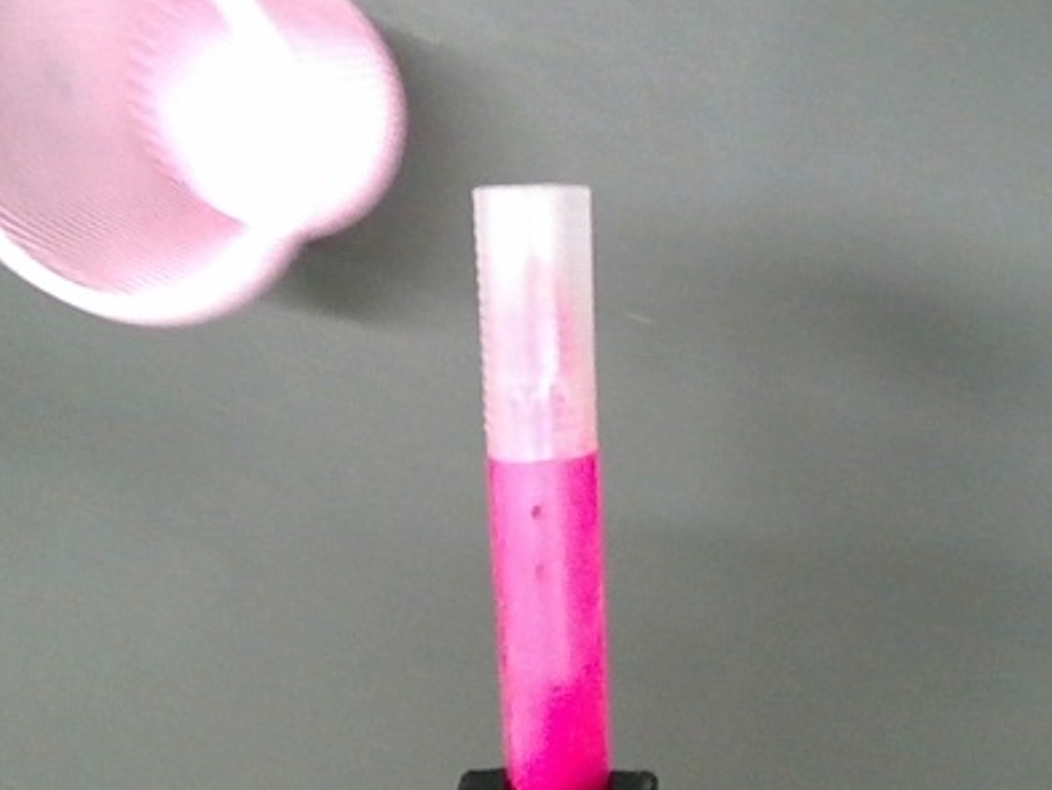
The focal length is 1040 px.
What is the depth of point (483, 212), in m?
0.14
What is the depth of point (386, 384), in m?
0.36
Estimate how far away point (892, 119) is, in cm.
31.5
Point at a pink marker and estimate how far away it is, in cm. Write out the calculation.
Position in the image: (531, 226)
Edge pixels: (498, 630), (603, 625)
Span in the image = √((603 - 498)² + (630 - 625)²) = 105 px
Physical span ≈ 1.4 cm
Distance from the camera = focal length · physical span / span in the image = 1040 · 1.4 / 105 = 13.9 cm
